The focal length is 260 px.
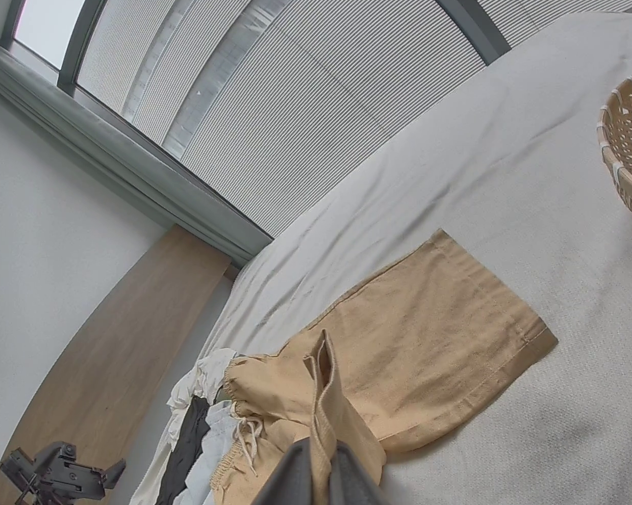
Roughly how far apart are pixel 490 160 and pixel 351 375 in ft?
1.304

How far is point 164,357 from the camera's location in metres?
0.944

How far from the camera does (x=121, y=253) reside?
3.816 ft

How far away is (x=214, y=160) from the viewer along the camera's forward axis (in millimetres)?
1362

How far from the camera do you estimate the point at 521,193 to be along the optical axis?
28.5 cm

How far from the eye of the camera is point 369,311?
1.209 ft

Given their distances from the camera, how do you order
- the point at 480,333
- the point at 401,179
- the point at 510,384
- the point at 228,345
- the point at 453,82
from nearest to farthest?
the point at 510,384
the point at 480,333
the point at 401,179
the point at 228,345
the point at 453,82

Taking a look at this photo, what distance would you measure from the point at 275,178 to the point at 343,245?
885 millimetres

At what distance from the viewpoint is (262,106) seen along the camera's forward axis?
1176mm

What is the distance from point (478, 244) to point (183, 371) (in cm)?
116.4

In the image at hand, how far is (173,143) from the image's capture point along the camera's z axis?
1.337 meters

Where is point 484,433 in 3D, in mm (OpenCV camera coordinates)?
(130, 131, 147)

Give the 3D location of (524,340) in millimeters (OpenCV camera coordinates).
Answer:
(169, 63, 169)

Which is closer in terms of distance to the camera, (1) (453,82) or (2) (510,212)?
(2) (510,212)

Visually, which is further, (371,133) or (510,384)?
(371,133)

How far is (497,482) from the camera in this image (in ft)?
0.375

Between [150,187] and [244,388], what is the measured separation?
4.301 ft

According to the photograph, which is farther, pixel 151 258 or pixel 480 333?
pixel 151 258

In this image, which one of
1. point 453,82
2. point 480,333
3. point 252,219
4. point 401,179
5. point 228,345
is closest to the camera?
point 480,333

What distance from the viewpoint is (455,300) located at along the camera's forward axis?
0.263m

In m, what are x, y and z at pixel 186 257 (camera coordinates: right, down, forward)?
(-0.685, 0.010, 1.331)

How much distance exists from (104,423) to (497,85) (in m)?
1.603

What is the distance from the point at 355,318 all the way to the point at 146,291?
3.560 ft
